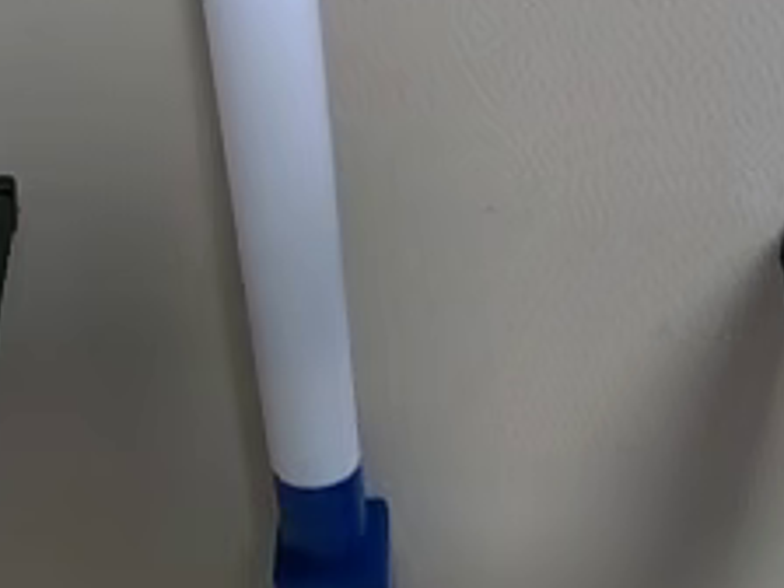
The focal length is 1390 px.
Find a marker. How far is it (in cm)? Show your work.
Location: (285, 152)
Opposite edges: (234, 241), (342, 228)
Span in pixels = √((342 − 234)² + (241 − 228)²) = 109 px
True span ≈ 1.0 cm
Distance = focal length × true span ÷ span in pixels = 1390 × 1.0 ÷ 109 = 12.8 cm
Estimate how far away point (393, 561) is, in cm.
15.0
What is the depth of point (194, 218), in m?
0.132
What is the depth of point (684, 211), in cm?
12.8
